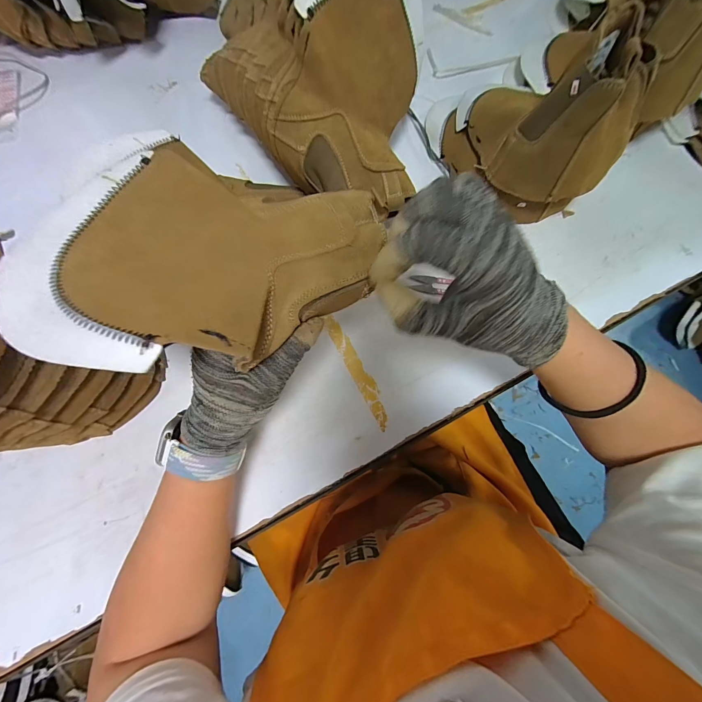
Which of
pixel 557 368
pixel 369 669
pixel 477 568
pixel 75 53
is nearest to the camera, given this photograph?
pixel 369 669

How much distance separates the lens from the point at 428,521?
299 mm

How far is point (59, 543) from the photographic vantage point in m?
0.33

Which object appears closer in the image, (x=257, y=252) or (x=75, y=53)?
(x=257, y=252)

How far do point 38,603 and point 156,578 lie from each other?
0.18 metres

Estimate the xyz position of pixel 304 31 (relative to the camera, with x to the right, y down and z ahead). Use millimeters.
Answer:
(-46, -310, 314)

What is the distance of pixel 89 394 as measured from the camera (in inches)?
11.64

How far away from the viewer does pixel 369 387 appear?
377mm

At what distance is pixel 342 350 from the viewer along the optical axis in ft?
1.28

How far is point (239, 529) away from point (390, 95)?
19.93 inches

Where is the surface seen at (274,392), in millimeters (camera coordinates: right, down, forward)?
(-57, 31, 241)

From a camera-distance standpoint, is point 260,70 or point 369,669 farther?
point 260,70

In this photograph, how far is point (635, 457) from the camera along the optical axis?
266 millimetres

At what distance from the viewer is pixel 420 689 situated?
0.552ft

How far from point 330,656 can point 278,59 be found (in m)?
0.55

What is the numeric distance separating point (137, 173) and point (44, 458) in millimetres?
328

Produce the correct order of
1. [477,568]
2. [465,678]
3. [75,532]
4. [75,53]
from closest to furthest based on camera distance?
[465,678]
[477,568]
[75,532]
[75,53]

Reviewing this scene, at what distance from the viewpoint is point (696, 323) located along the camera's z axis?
1.17m

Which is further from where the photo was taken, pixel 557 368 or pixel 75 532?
pixel 75 532

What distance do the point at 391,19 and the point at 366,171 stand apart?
0.16 metres

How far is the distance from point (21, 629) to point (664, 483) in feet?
1.87

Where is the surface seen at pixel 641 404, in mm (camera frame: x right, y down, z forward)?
(217, 40, 247)

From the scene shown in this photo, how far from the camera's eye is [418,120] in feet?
1.63
